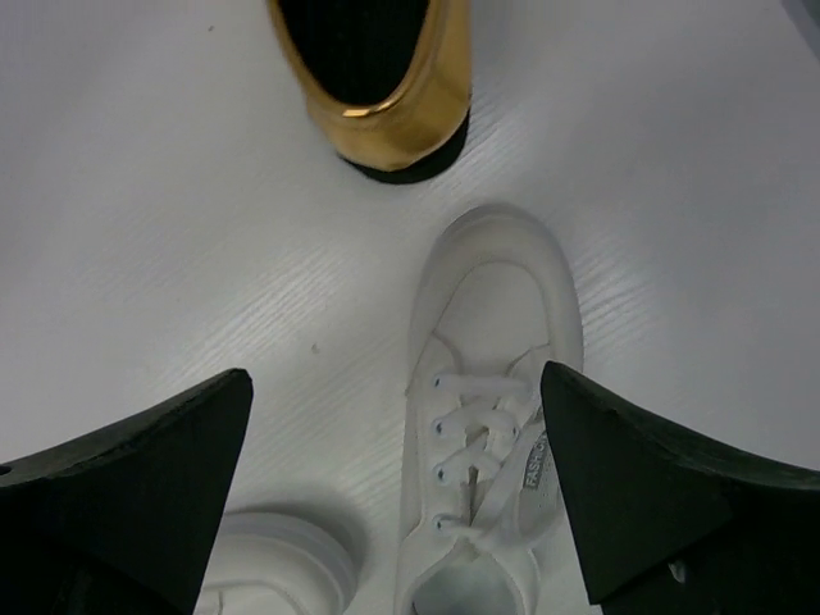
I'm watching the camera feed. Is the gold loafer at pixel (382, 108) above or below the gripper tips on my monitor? above
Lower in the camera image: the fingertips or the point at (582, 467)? the point at (582, 467)
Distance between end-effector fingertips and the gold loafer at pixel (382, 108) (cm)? 8.6
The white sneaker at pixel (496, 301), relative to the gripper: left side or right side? right
